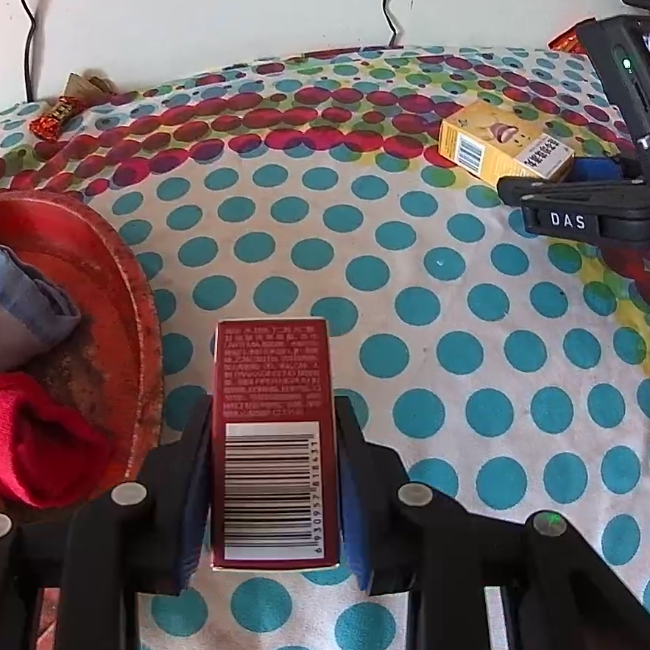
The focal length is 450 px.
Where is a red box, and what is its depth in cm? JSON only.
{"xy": [275, 481], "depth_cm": 9.5}
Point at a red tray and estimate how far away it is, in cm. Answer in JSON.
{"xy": [107, 368], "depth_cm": 22.6}
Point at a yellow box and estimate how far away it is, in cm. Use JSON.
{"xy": [484, 138], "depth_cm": 26.0}
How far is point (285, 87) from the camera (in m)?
0.381
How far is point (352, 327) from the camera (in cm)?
22.5
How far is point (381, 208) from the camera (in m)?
0.274
